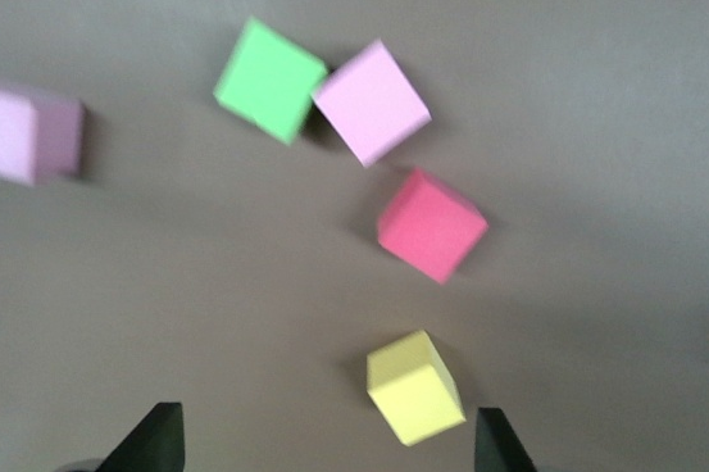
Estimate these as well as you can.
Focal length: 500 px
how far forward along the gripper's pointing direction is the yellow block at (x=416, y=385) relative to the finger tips Estimated 0.247m.
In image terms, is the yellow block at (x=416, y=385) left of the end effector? no
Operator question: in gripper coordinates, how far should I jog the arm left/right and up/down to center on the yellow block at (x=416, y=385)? Shift 0.055m right and 0.078m down.
